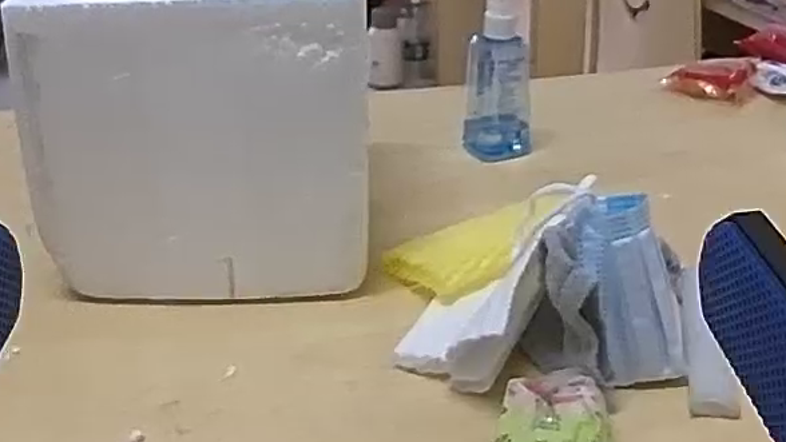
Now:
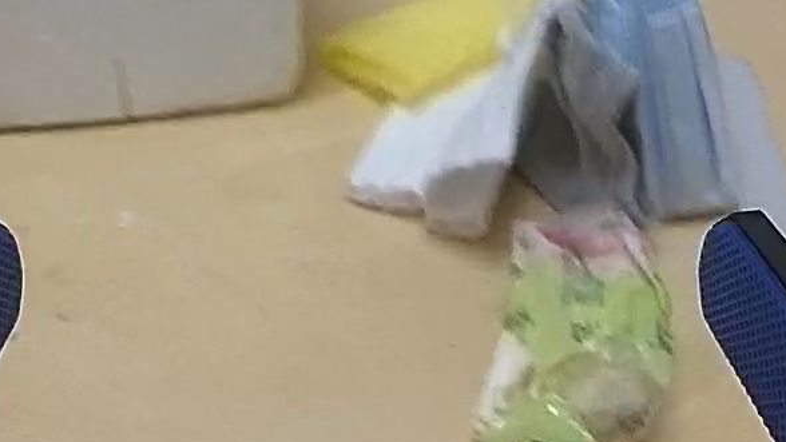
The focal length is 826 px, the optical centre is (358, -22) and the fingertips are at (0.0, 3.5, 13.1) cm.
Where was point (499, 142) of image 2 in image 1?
[498, 323]
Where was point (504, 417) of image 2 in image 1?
out of view
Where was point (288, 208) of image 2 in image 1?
[348, 370]
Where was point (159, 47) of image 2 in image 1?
[259, 250]
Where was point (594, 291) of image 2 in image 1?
[554, 421]
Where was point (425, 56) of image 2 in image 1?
[459, 265]
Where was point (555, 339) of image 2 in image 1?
out of view
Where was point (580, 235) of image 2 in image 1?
[552, 388]
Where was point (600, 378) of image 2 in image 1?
out of view
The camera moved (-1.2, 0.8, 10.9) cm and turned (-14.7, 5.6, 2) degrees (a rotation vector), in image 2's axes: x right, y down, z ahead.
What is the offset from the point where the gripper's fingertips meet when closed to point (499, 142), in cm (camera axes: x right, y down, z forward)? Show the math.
In image 1: (498, 323)
Lens distortion: too large to triangulate
Depth ≈ 22.1 cm
Right of the camera ≈ 3.9 cm
Down from the camera ≈ 4.5 cm
Offset = (right, down, depth) - fingertips = (3.9, 4.5, 22.1) - (0.0, 3.5, 13.1) = (3.9, 1.0, 9.0) cm
Between the fingers? no
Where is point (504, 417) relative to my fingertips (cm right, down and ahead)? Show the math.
In image 1: out of view, so can't triangulate
Depth ≈ 16.6 cm
Right of the camera ≈ 3.3 cm
Down from the camera ≈ 9.9 cm
Offset = (right, down, depth) - fingertips = (3.3, 9.9, 16.6) - (0.0, 3.5, 13.1) = (3.3, 6.4, 3.5) cm
Between the fingers? no
